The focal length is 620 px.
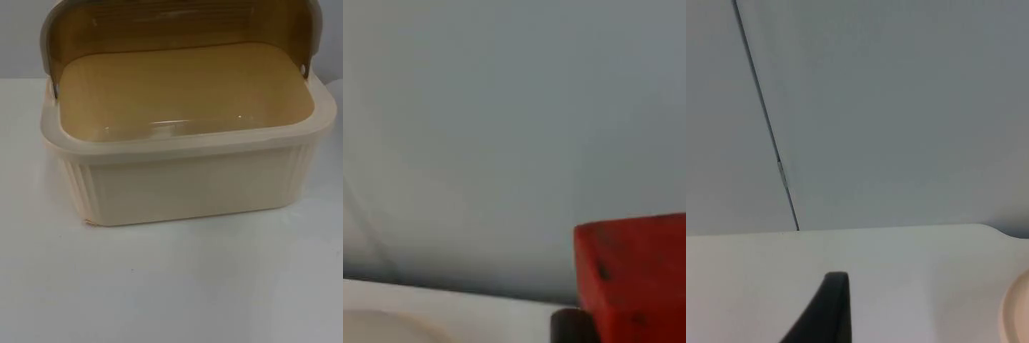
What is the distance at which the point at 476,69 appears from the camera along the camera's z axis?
0.39m

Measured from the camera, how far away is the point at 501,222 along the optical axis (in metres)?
0.53

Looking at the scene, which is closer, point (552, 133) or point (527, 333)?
point (552, 133)

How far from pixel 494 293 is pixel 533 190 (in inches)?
7.99

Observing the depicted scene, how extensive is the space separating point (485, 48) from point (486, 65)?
1.4 cm

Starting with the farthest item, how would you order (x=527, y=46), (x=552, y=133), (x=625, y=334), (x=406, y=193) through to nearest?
(x=406, y=193), (x=552, y=133), (x=527, y=46), (x=625, y=334)

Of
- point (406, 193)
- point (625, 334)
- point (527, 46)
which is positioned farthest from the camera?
point (406, 193)

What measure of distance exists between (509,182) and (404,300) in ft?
0.62

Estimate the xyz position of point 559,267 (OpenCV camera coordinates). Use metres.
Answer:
(0.042, 0.090, 0.581)

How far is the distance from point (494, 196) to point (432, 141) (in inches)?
3.05

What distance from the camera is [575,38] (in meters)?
0.35

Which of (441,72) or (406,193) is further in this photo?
(406,193)

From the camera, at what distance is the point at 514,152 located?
0.45 meters

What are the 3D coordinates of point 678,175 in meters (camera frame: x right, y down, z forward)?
(0.115, 0.003, 0.439)

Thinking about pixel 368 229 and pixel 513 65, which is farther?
pixel 368 229

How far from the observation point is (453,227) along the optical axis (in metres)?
0.55

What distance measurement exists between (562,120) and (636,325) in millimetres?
327

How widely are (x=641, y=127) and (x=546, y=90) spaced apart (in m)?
0.07

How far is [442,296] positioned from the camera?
588 millimetres

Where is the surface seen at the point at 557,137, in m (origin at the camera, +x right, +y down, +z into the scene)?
(0.030, -0.023, 0.427)

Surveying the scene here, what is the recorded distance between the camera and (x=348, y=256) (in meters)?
0.64

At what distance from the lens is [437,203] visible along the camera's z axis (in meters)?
0.53

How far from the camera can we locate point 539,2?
0.33 m
